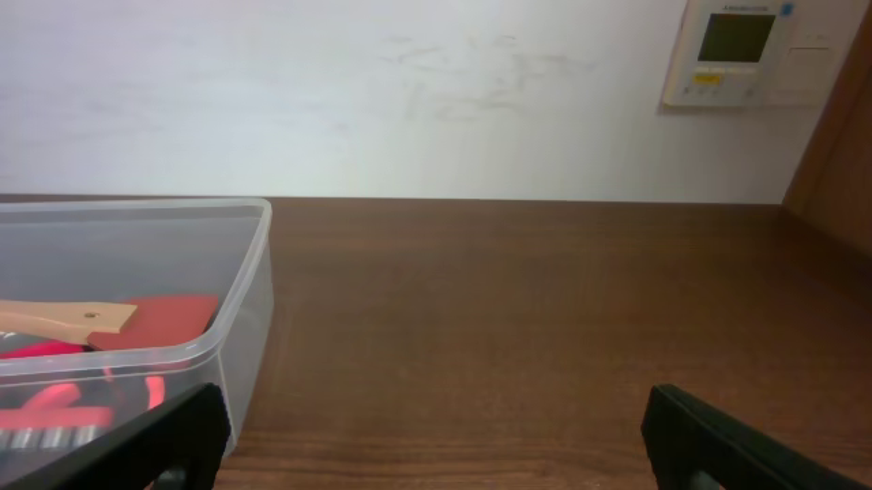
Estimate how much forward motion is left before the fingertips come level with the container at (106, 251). 25.2 centimetres more.
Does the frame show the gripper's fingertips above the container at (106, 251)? No.
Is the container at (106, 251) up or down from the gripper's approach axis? The gripper should go down.
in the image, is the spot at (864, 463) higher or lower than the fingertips In the image, the spot at (864, 463) appears lower than the fingertips.
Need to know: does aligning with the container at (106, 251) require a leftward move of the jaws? yes
